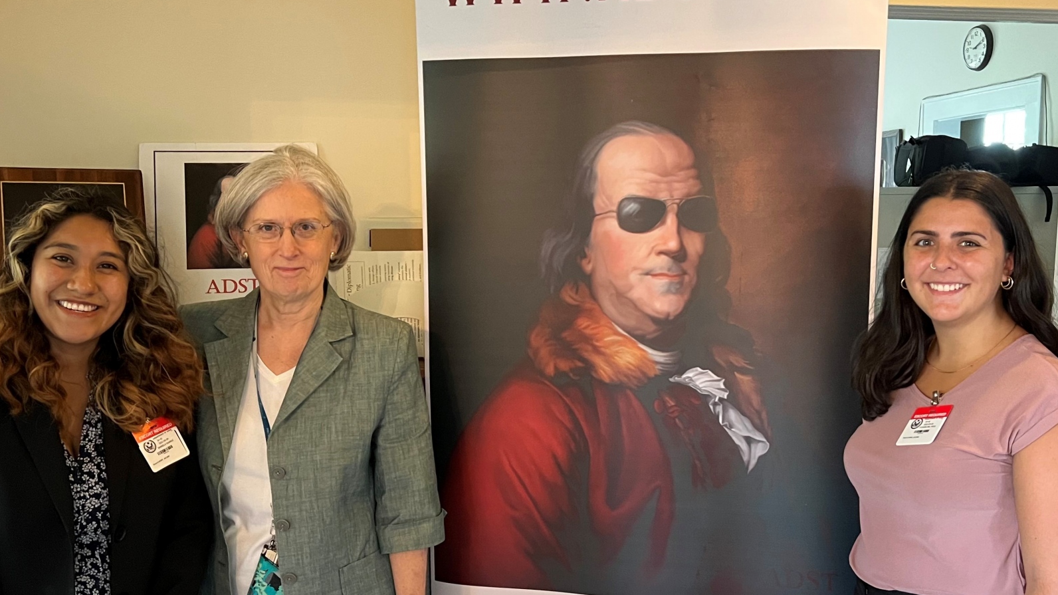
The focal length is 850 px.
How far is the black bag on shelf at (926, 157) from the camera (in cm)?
330.1
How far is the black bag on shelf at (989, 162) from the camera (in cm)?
312.7
